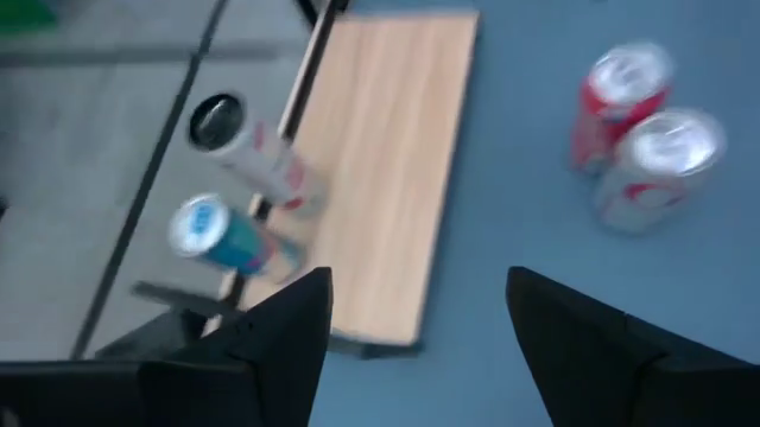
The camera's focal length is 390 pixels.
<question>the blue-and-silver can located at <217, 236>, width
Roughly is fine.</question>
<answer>approximately 5 centimeters</answer>
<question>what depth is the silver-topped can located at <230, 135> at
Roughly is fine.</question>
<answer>approximately 30 centimeters</answer>
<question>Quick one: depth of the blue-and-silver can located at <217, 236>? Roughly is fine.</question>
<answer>approximately 30 centimeters</answer>
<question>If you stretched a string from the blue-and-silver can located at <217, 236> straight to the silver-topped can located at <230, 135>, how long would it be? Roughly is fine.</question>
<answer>approximately 8 centimeters</answer>
